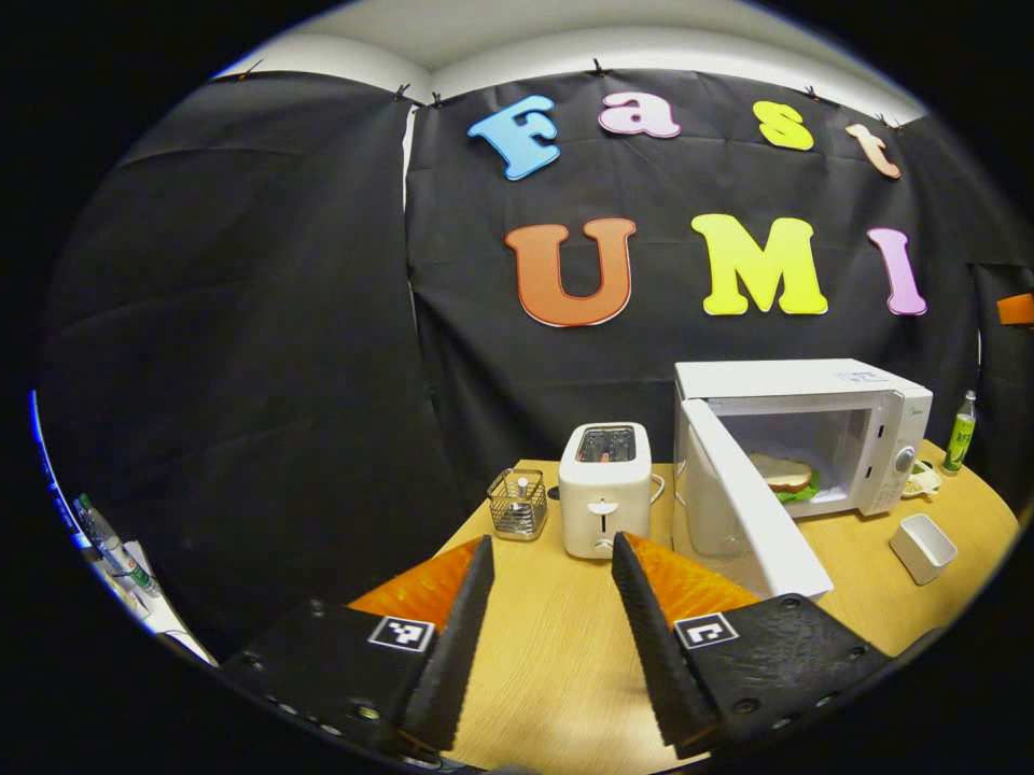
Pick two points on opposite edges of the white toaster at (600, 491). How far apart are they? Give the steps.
True span ≈ 11.0 cm
Edges: (559, 493), (651, 489)
Apparent span = √((651 - 559)² + (493 - 489)²) = 92 px
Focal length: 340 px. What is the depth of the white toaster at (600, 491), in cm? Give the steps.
Distance = focal length × true span / apparent span = 340 × 11.0 / 92 = 40.7 cm
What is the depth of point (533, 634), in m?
0.289
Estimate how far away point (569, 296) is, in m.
0.739
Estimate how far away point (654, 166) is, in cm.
63.9
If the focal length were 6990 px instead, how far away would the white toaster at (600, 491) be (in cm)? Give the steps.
Distance = focal length × true span / apparent span = 6990 × 11.0 / 92 = 835.8 cm
